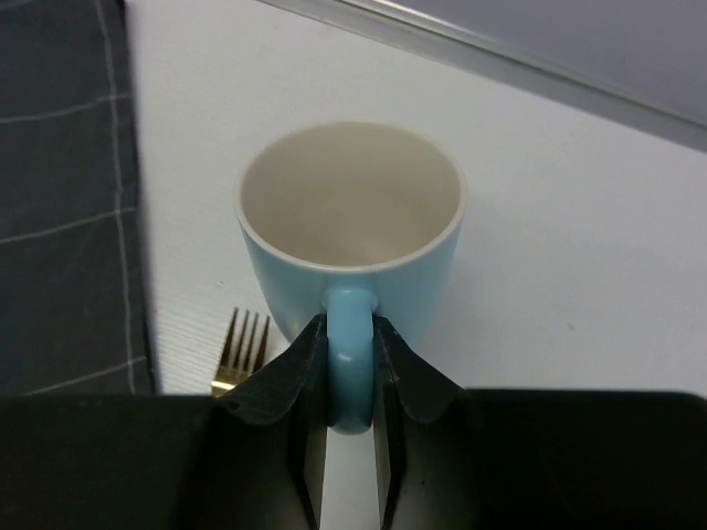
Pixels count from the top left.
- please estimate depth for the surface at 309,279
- 13.0 centimeters
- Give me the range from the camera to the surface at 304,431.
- 7.1 centimeters
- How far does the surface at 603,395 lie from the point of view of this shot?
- 3.4 centimeters
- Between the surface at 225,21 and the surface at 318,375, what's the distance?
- 31.9 centimeters
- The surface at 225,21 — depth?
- 32.3 centimeters
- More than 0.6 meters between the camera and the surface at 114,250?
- No
